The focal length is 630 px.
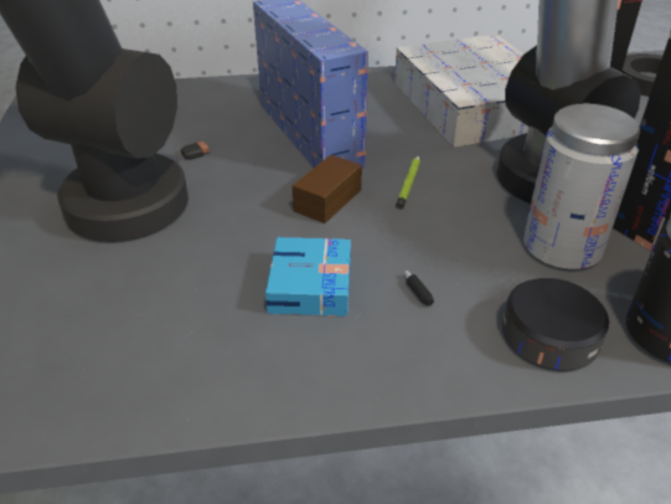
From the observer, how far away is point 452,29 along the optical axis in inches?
52.93

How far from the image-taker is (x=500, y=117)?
2.662 feet

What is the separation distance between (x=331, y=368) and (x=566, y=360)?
0.635 ft

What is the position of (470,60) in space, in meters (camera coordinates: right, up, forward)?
(0.193, 0.274, 0.894)

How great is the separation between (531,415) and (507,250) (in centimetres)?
19.9

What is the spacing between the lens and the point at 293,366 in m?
0.54

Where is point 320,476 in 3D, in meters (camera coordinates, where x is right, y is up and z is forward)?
(-0.028, -0.428, 1.222)

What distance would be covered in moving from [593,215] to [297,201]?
11.98 inches

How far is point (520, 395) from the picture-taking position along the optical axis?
1.690ft

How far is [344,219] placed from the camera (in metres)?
0.70

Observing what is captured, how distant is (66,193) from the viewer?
0.68 metres

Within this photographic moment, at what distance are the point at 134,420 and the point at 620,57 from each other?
833 mm

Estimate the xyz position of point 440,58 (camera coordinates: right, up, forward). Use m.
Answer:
(0.151, 0.276, 0.897)

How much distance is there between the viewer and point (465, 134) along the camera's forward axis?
2.662ft

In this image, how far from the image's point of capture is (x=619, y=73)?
2.061 feet

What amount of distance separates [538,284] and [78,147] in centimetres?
46.5

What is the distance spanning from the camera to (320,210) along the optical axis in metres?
0.68
